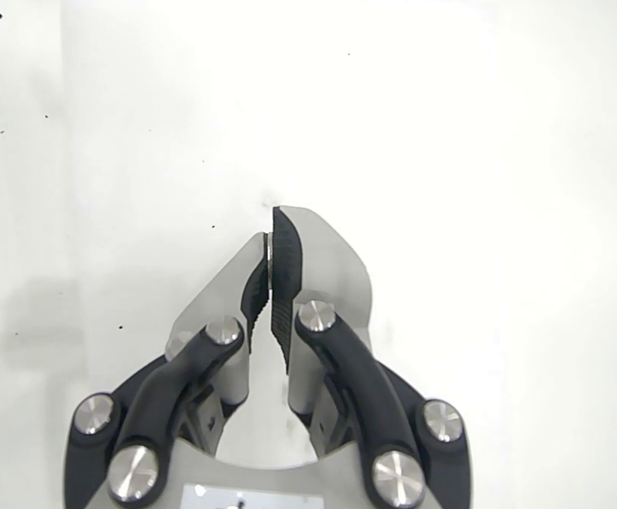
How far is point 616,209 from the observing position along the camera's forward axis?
0.27m

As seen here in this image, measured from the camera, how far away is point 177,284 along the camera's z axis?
161 mm

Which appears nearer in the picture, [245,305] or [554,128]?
[245,305]

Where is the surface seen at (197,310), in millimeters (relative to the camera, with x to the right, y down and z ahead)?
(-28, 14, 90)

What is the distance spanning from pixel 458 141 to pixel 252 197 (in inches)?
5.25

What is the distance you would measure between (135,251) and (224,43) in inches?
4.77

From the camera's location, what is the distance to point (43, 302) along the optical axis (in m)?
0.14

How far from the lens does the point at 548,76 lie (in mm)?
260

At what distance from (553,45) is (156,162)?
290 mm

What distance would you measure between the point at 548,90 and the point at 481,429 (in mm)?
225

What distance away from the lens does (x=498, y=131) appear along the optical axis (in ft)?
0.78

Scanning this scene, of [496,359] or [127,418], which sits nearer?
[127,418]

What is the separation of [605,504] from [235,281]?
0.30 m

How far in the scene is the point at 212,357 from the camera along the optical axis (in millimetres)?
78

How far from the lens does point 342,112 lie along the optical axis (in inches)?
7.88

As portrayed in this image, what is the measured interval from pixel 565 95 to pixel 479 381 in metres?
0.21

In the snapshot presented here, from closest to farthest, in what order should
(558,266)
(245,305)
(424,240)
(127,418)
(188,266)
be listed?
(127,418) < (245,305) < (188,266) < (424,240) < (558,266)

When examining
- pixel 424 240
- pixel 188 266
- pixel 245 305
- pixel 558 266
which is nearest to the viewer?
pixel 245 305

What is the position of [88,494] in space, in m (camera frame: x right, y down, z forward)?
(-0.039, 0.044, 0.059)

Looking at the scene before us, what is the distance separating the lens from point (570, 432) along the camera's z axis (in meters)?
0.24

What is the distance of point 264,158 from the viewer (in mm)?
182

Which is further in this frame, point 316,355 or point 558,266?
point 558,266

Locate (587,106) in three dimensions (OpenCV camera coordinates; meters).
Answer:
(0.200, -0.106, 0.271)
